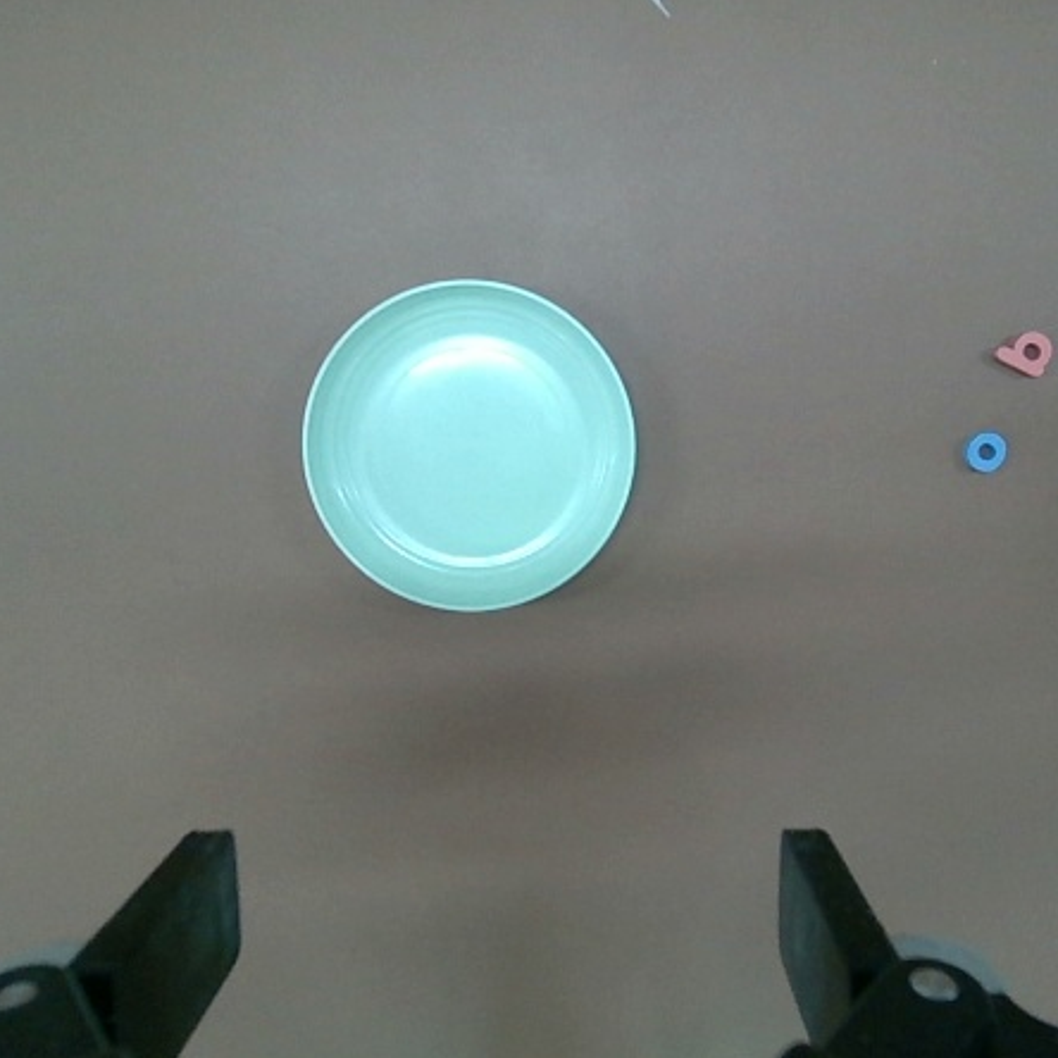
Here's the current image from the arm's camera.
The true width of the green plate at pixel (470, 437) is 0.196 meters.
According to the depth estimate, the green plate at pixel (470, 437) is 0.567 meters from the camera.
